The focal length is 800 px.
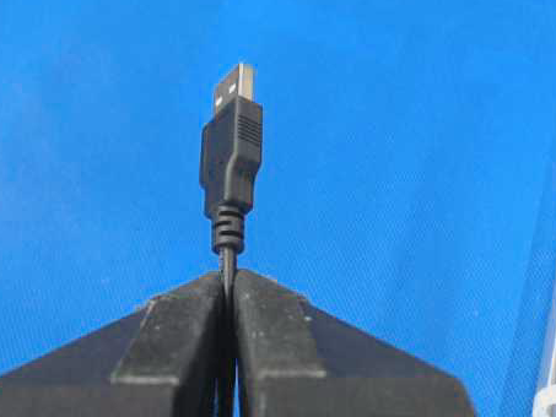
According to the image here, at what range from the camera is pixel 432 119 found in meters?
0.306

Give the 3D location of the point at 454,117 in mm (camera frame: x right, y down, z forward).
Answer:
(67, -34, 308)

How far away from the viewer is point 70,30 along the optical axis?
0.308 meters

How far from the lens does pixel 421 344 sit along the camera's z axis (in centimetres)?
25.8

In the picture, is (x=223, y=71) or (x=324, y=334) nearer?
(x=324, y=334)

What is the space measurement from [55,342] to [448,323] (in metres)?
0.127

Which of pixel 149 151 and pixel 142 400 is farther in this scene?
pixel 149 151

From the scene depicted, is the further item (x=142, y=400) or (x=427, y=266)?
(x=427, y=266)

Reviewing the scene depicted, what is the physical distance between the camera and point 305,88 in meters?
0.306

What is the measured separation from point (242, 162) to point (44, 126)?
156 mm

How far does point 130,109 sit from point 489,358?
152mm

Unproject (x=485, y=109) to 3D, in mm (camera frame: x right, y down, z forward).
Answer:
(79, -38, 312)

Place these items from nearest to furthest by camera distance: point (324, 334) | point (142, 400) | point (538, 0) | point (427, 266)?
point (142, 400) < point (324, 334) < point (427, 266) < point (538, 0)

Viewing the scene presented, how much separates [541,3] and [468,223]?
118 mm

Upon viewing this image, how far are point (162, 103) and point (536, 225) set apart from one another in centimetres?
14.1

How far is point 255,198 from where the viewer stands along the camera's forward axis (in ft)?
0.915

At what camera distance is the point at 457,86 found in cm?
31.6

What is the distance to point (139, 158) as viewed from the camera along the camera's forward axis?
0.281m

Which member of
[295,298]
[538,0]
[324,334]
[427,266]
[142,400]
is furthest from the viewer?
[538,0]

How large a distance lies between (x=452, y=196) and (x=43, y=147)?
5.75 inches

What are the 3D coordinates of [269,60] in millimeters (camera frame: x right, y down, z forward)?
(-3, -57, 311)

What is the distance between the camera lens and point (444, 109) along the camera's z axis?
1.015ft

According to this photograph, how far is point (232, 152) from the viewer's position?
14.9cm
